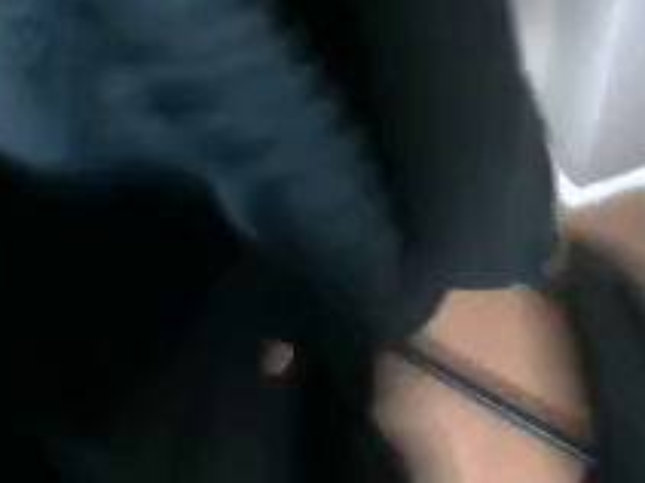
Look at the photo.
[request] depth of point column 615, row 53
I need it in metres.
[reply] 1.010 metres.
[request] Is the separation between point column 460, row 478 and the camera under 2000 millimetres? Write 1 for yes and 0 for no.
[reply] 1
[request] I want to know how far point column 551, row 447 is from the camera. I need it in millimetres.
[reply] 1159 millimetres.
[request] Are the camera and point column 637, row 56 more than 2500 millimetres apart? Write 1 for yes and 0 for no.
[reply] 0
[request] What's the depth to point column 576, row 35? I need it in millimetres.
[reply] 1033 millimetres.
